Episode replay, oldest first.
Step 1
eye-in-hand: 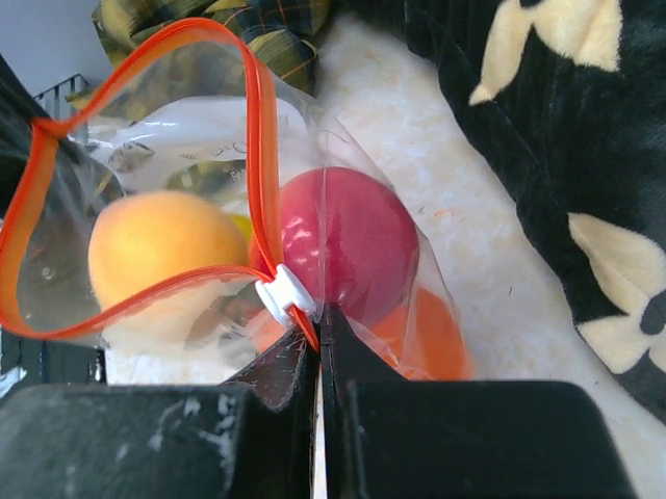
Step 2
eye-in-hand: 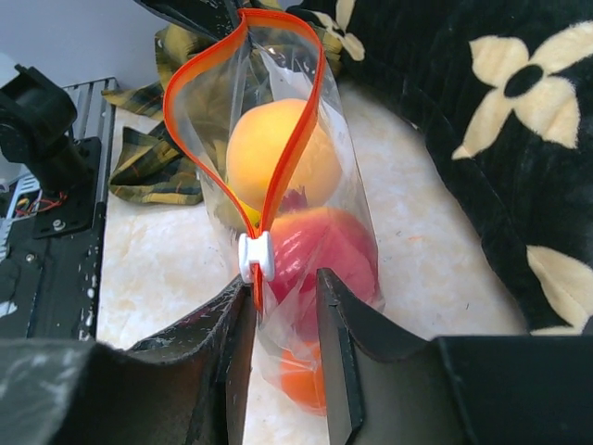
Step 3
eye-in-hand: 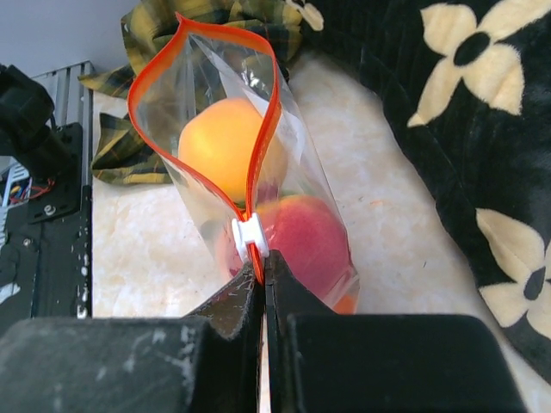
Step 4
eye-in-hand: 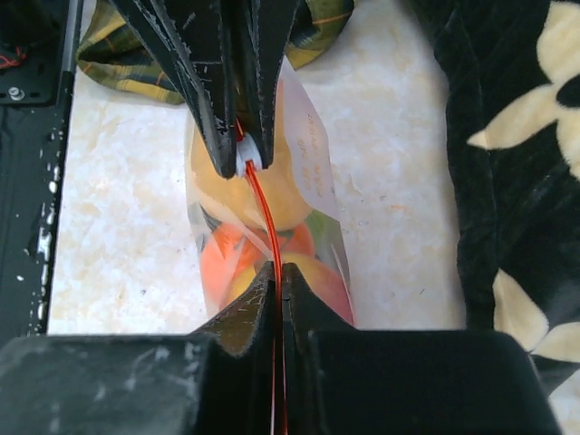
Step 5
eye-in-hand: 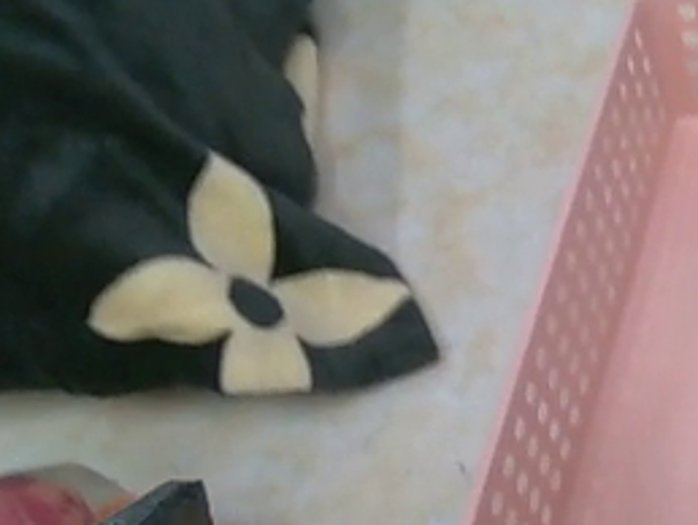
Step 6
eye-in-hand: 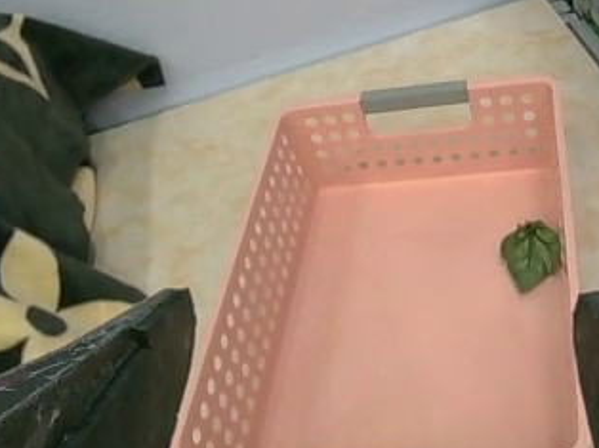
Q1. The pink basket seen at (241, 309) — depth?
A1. 18.7 in

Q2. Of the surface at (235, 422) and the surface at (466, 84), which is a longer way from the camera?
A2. the surface at (466, 84)

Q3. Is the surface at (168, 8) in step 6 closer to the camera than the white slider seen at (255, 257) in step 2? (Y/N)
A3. N

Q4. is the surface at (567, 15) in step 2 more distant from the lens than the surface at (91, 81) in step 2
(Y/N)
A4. N

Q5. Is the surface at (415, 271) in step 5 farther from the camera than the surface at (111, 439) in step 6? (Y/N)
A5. Y

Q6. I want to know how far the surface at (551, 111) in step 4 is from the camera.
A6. 10.9 in

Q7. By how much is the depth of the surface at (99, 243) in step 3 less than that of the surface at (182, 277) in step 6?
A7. 6.8 in

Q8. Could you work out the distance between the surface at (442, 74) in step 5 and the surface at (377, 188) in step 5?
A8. 3.2 in

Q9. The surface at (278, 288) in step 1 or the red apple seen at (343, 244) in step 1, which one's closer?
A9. the surface at (278, 288) in step 1

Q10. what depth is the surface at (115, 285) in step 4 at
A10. 13.4 in

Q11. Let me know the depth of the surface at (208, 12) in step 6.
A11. 29.3 in

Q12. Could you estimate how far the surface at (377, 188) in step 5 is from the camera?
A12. 22.8 in

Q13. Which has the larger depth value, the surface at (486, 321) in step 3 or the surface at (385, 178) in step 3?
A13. the surface at (385, 178) in step 3

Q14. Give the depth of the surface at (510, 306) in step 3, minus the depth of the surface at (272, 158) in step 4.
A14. 5.5 in

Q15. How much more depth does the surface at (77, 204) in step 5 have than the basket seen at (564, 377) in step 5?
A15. 2.5 in

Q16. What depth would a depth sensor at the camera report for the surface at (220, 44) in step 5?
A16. 22.0 in

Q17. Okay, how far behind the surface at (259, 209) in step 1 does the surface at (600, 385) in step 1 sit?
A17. 6.1 in

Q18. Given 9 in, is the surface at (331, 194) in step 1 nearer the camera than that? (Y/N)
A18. Y

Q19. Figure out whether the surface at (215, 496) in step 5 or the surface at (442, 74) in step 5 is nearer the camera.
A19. the surface at (215, 496) in step 5

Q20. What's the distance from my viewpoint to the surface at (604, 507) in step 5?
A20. 16.5 in

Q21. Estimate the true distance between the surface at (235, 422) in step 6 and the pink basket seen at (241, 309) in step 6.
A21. 2.7 in

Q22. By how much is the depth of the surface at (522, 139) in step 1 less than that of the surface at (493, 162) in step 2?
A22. 2.0 in

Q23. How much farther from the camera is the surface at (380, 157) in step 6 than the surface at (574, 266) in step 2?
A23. 12.3 in

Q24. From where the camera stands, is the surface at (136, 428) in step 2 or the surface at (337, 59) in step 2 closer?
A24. the surface at (136, 428) in step 2

